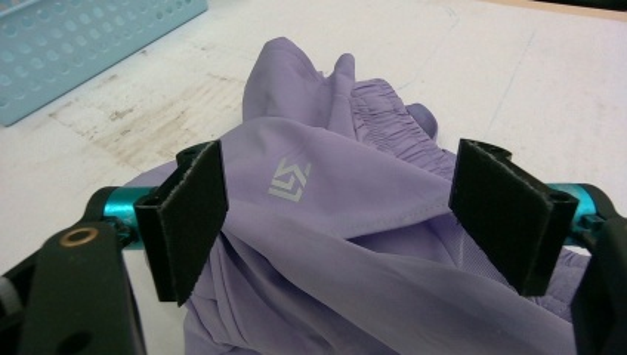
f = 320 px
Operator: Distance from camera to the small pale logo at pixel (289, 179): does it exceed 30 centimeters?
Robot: No
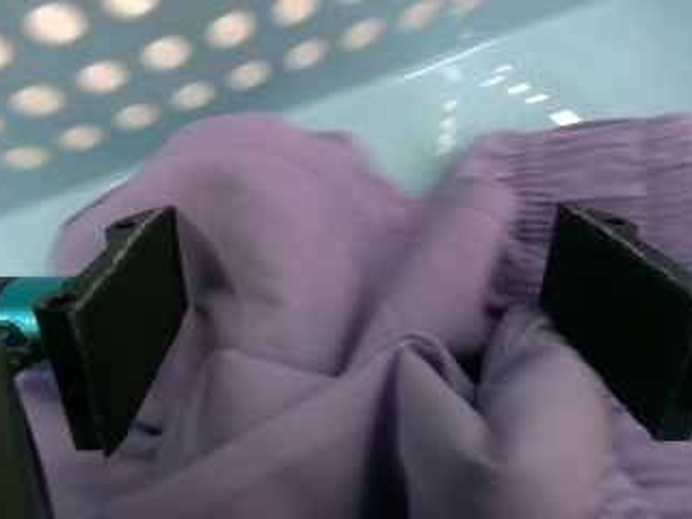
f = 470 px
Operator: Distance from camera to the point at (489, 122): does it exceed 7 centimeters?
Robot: Yes
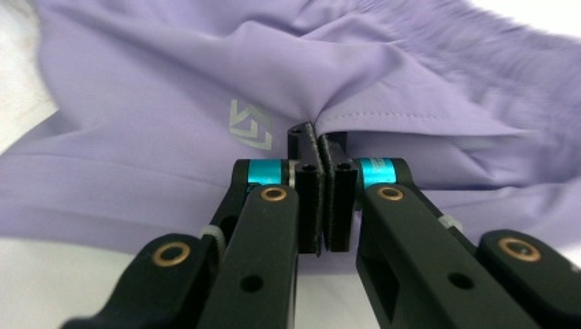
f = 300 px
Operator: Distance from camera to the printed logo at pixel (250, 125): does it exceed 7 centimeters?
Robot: Yes
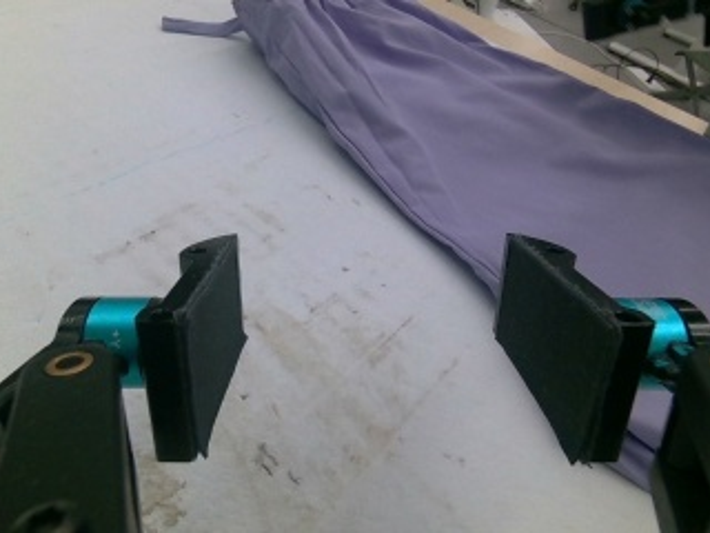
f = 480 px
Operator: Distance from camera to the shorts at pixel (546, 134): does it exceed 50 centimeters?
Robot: No
